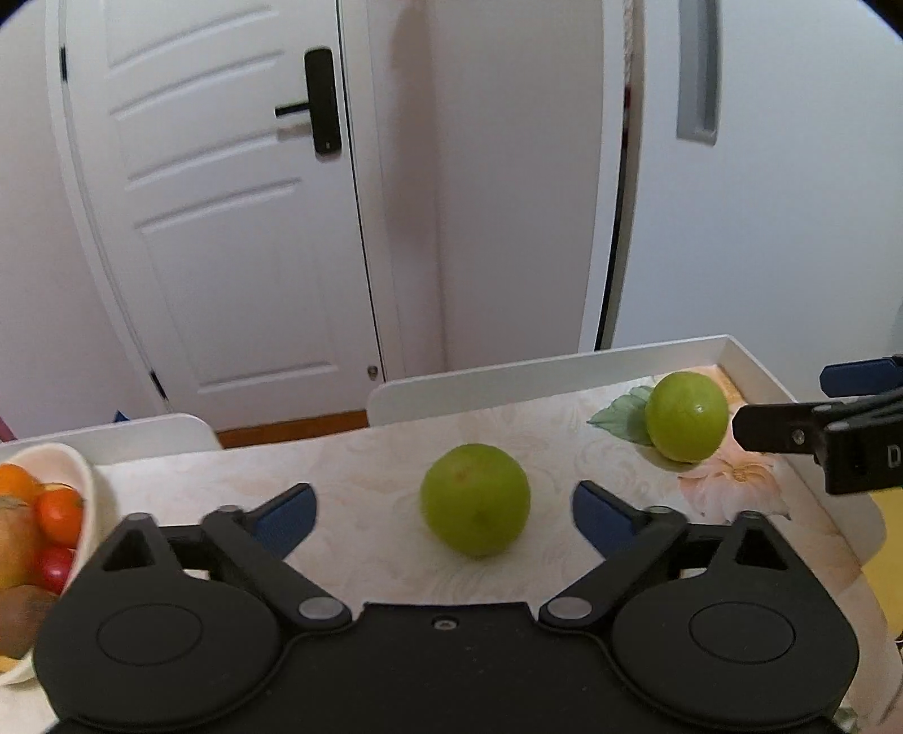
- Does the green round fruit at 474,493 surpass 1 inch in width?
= Yes.
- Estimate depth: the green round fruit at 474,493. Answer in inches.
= 7.1
